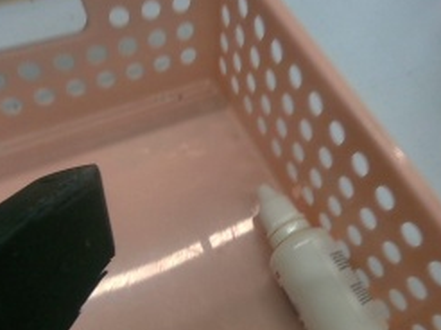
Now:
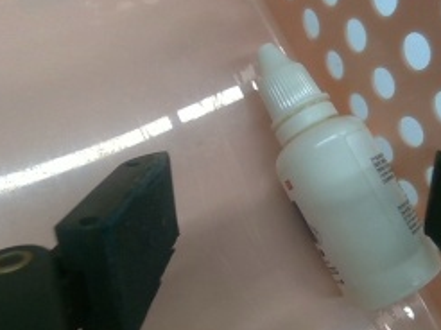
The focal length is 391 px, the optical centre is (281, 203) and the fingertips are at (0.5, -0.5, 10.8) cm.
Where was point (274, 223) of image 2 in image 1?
[271, 305]
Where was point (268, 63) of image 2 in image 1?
[264, 196]
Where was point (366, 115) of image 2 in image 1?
[330, 227]
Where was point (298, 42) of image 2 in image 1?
[286, 183]
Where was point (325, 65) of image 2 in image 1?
[302, 197]
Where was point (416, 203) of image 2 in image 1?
[368, 284]
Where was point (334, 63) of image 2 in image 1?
[307, 195]
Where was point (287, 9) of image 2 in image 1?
[278, 163]
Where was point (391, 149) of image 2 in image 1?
[347, 248]
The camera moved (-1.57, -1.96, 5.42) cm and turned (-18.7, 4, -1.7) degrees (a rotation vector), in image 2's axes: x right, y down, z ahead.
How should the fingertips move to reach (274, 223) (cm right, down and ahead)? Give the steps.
In image 1: (271, 305)
Lens distortion: small
With the camera's turn undone = (271, 305) rotated by (18.7, -4, 1.7) degrees = (243, 175)
Disparity in y = 175 - 223 = -48 px
Pixels from centre = 175 - 203 = -28 px
Depth = (focal length · move down - pixels from centre · move ahead) / disparity = (391 · (-1.96) - (-28) · 5.42) / (-48) = (-766.36 - (-151.76)) / (-48) = -614.6 / (-48) = 12.8 cm
Right of the camera = (x - centre x) · depth / focal length = (274 - 281) · 12.8 / 391 = -0.2 cm
Down from the camera = (y - centre y) · depth / focal length = (223 - 203) · 12.8 / 391 = 0.7 cm
From the fingertips = (right, down, depth) - fingertips = (-0.2, 0.7, 12.8) - (0.5, -0.5, 10.8) = (-0.7, 1.2, 2.0) cm
If I closed now, would that point be between the fingertips? no
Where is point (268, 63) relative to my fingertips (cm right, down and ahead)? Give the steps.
In image 1: (264, 196)
Lens distortion: small
With the camera's turn undone = (264, 196) rotated by (18.7, -4, 1.7) degrees = (237, 61)
Disparity in x = 237 - 268 = -31 px
Pixels from centre = 237 - 281 = -44 px
Depth = (focal length · move right - pixels from centre · move ahead) / disparity = (391 · (-1.57) - (-44) · 5.42) / (-31) = (-613.87 - (-238.48)) / (-31) = -375.39 / (-31) = 12.1 cm
Right of the camera = (x - centre x) · depth / focal length = (268 - 281) · 12.1 / 391 = -0.4 cm
Down from the camera = (y - centre y) · depth / focal length = (63 - 203) · 12.1 / 391 = -4.3 cm
From the fingertips = (right, down, depth) - fingertips = (-0.4, -4.3, 12.1) - (0.5, -0.5, 10.8) = (-0.9, -3.8, 1.3) cm
If I closed now, would that point be between the fingertips? no
